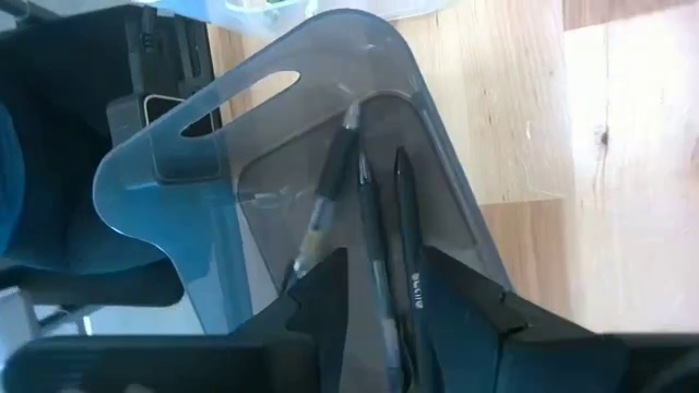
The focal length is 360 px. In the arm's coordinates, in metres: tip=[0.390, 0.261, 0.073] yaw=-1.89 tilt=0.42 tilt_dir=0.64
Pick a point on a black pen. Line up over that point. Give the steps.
Black pen: pixel (404, 173)
Going straight down, the gripper lands at: (425, 216)
Offset right in the picture ≈ -0.010 m
Offset up in the picture ≈ 0.022 m
Picture right, in the arm's axes = (cos(yaw), sin(yaw)) = (cos(-1.89), sin(-1.89)) = (-0.314, -0.949)
Picture up, in the arm's axes = (-sin(yaw), cos(yaw)) = (0.949, -0.314)
Move = offset right × picture right + offset up × picture up = -0.010 × (-0.314, -0.949) + 0.022 × (0.949, -0.314) = (0.024, 0.003) m
Goal = tip + move = (0.390, 0.261) + (0.024, 0.003) = (0.414, 0.264) m
Length of the move = √(0.024² + 0.003²) = 0.024 m
Lined up already (within 0.02 m)? 0.024 ≥ 0.02, so no
